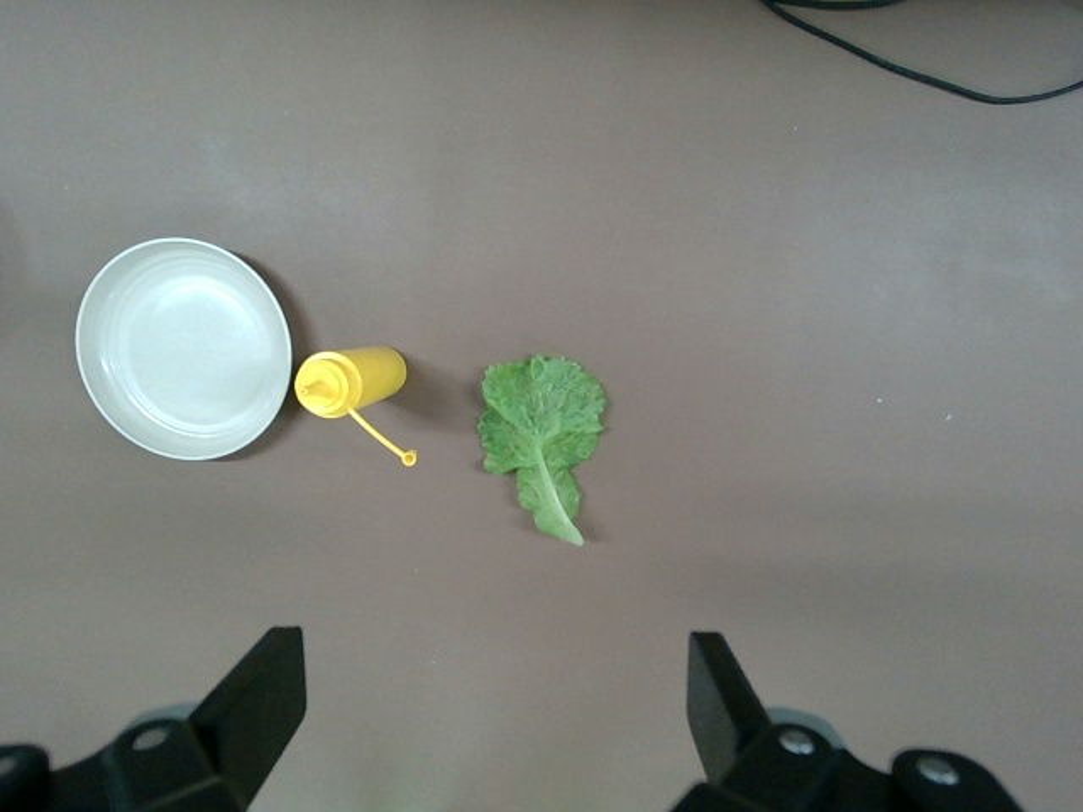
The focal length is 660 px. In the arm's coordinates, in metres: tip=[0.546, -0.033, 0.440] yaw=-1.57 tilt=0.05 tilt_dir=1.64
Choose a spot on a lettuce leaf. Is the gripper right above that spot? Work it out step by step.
Lettuce leaf: pixel (542, 423)
Spot straight below the gripper: (552, 418)
Error right in the image ≈ -0.009 m
Error up in the image ≈ -0.005 m
Image right, in the arm's axes = (cos(yaw), sin(yaw)) = (cos(-1.57), sin(-1.57)) = (0.001, -1.000)
Image up, in the arm's axes = (-sin(yaw), cos(yaw)) = (1.000, 0.001)
Move = error right × image right + error up × image up = -0.009 × (0.001, -1.000) + (-0.005) × (1.000, 0.001) = (-0.005, 0.009) m
Target = tip + move = (0.546, -0.033) + (-0.005, 0.009) = (0.541, -0.024) m
Length of the move = √((-0.005)² + 0.009²) = 0.010 m
Lined up (within 0.02 m)? 0.010 < 0.02, so yes
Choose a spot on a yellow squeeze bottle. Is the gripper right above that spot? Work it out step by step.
Yellow squeeze bottle: pixel (351, 381)
Spot straight below the gripper: (552, 418)
Error right in the image ≈ -0.142 m
Error up in the image ≈ 0.043 m
Image right, in the arm's axes = (cos(yaw), sin(yaw)) = (cos(-1.57), sin(-1.57)) = (0.001, -1.000)
Image up, in the arm's axes = (-sin(yaw), cos(yaw)) = (1.000, 0.001)
Move = error right × image right + error up × image up = -0.142 × (0.001, -1.000) + 0.043 × (1.000, 0.001) = (0.043, 0.142) m
Target = tip + move = (0.546, -0.033) + (0.043, 0.142) = (0.589, 0.109) m
Length of the move = √(0.043² + 0.142²) = 0.148 m
Lined up (within 0.02 m)? 0.148 ≥ 0.02, so no
